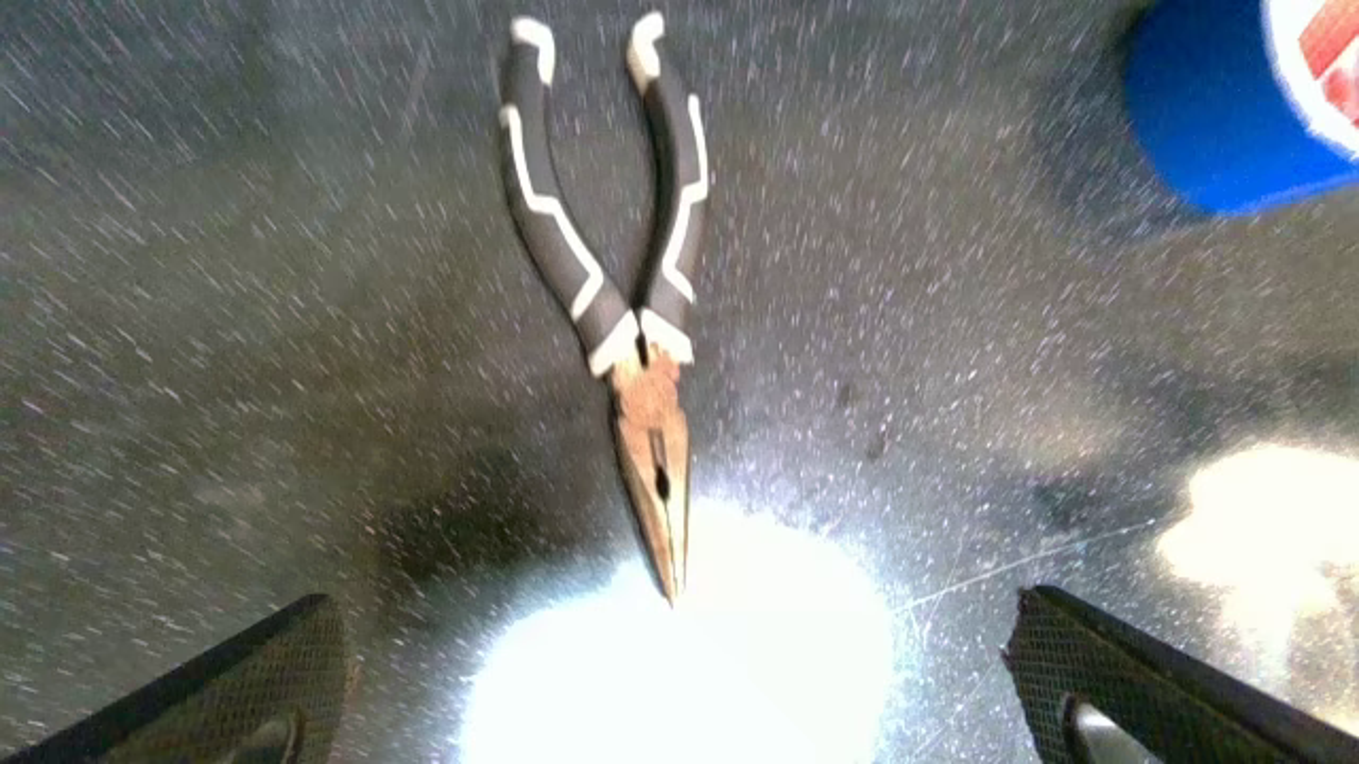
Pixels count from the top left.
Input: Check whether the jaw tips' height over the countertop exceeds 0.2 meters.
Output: Nope.
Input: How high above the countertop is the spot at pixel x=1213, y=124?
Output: 0.029 meters.
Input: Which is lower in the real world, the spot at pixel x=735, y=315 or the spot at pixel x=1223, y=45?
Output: The spot at pixel x=735, y=315.
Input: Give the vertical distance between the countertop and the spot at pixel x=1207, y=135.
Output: 0.026 meters.
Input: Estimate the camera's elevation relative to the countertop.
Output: 0.198 meters.
